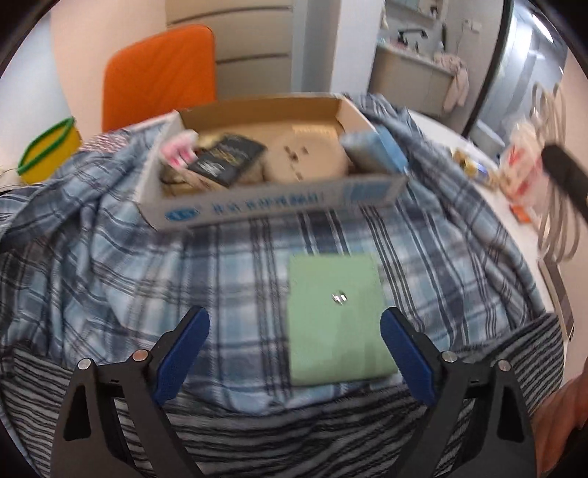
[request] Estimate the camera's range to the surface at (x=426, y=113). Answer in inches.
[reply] 49.1 inches.
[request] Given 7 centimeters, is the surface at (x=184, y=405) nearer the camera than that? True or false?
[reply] False.
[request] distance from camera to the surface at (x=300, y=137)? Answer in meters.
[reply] The depth is 0.207 meters.
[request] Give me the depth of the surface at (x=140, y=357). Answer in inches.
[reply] Roughly 2.4 inches from the viewpoint.
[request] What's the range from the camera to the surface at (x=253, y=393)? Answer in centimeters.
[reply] Estimated at 11.8 centimeters.
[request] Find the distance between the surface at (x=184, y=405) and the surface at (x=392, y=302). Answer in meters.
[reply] Somewhere around 0.165 meters.
